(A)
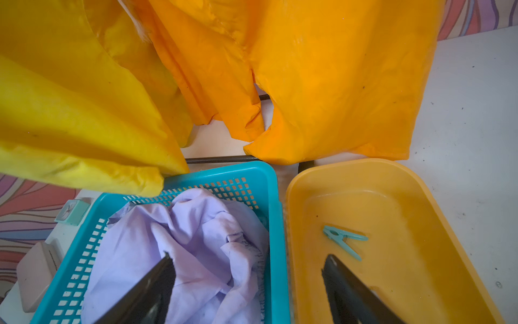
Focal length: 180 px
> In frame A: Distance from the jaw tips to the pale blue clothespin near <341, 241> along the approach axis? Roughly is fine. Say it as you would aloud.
one hundred twenty-three millimetres
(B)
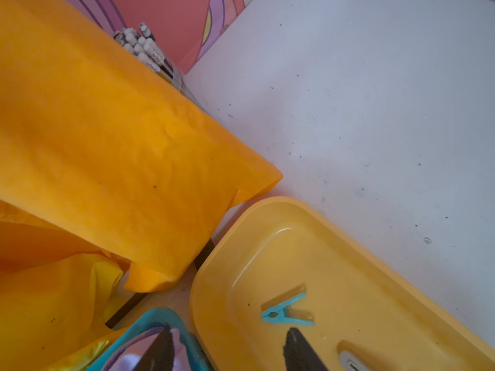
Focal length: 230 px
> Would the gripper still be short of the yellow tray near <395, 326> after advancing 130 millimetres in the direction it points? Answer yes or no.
no
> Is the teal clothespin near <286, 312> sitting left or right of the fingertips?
right
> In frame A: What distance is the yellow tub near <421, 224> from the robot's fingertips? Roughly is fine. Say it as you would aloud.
two hundred forty-five millimetres
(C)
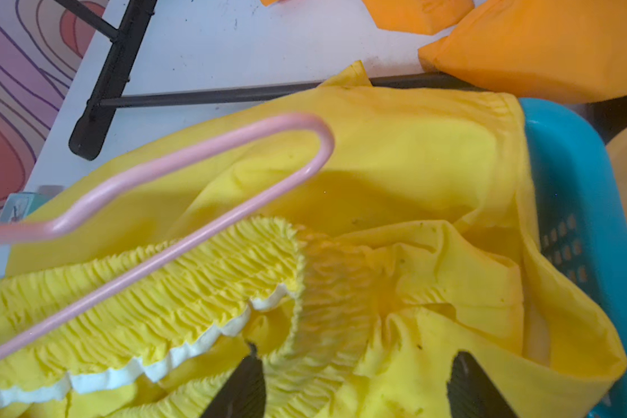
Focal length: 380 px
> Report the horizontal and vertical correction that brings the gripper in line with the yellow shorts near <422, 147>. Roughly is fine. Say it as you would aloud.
twenty-eight millimetres right and twelve millimetres up
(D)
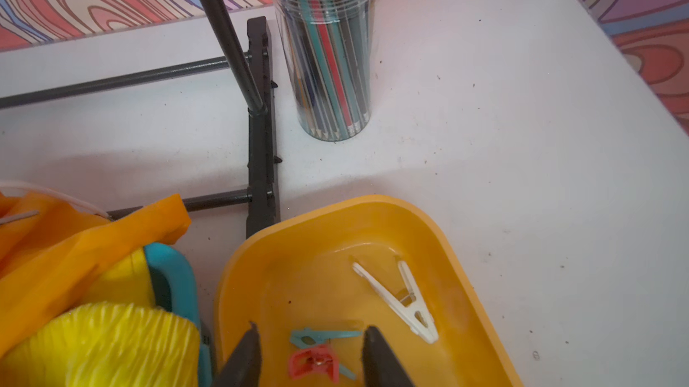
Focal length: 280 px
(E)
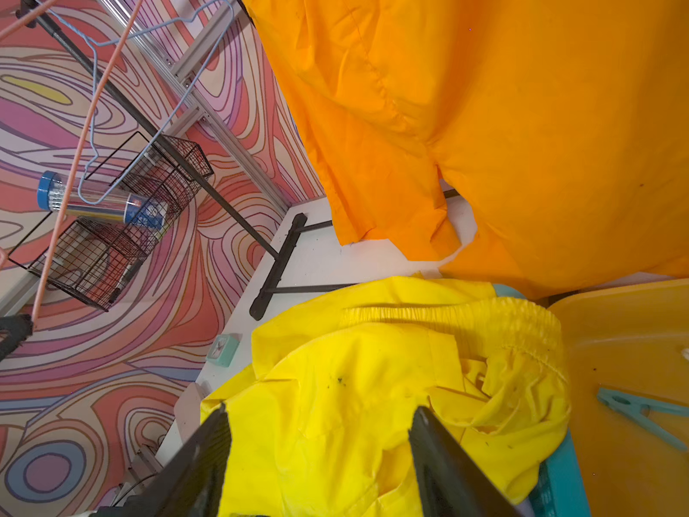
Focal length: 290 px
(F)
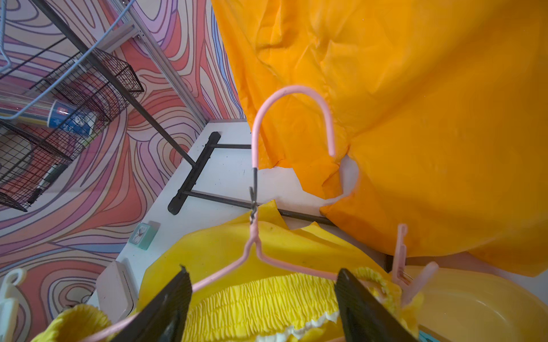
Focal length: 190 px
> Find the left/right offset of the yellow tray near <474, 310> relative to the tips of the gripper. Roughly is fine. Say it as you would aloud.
two hundred eighty-eight millimetres right
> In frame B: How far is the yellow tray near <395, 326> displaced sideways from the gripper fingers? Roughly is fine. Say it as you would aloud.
one hundred forty-nine millimetres right
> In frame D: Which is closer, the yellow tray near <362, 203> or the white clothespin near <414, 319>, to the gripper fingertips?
the yellow tray
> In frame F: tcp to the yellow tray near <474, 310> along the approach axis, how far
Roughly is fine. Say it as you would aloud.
ninety-five millimetres
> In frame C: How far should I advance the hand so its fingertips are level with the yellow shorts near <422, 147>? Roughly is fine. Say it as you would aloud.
one hundred millimetres
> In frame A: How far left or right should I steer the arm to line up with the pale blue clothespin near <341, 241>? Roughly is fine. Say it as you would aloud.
one hundred thirty millimetres right
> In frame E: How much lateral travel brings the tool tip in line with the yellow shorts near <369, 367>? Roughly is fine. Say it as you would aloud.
forty-one millimetres right
